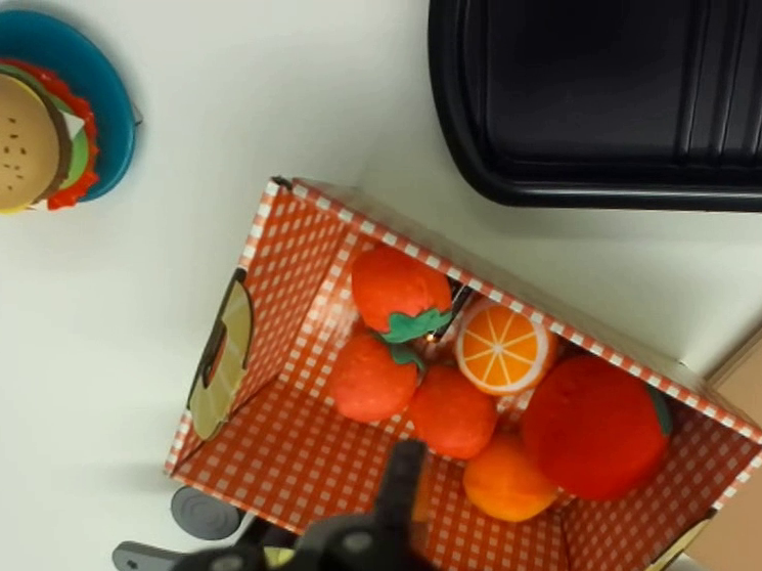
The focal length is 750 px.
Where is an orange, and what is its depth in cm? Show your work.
Pixel: (505, 346)
Edge pixels: (460, 332), (545, 374)
Size in pixels = √((545 − 460)² + (374 − 332)²) = 95 px
Actual size ≈ 5.2 cm
Depth = focal length × actual size / size in pixels = 750 × 5.2 / 95 = 41.1 cm
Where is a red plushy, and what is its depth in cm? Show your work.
Pixel: (596, 423)
Edge pixels: (532, 399), (660, 465)
Size in pixels = √((660 − 532)² + (465 − 399)²) = 144 px
Actual size ≈ 7.6 cm
Depth = focal length × actual size / size in pixels = 750 × 7.6 / 144 = 39.6 cm
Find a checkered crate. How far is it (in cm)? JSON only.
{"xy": [269, 451], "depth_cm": 43.3}
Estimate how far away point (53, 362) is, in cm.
49.1
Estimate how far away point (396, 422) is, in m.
0.48
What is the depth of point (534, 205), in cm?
39.0
